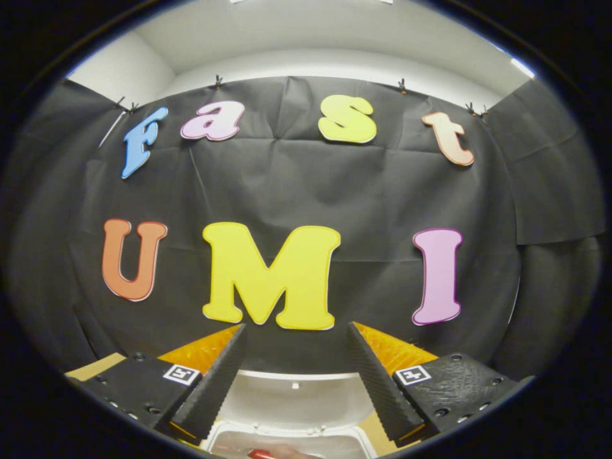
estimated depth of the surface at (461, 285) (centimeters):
44.7
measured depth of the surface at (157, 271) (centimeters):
45.9
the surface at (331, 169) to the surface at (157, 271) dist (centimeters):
59.9
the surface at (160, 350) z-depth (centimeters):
40.7
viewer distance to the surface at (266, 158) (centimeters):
54.1
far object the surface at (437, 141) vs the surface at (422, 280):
surface at (437, 141)
